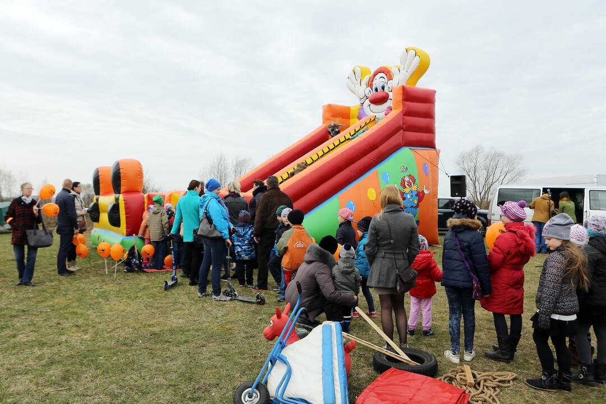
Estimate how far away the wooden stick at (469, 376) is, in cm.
305.3
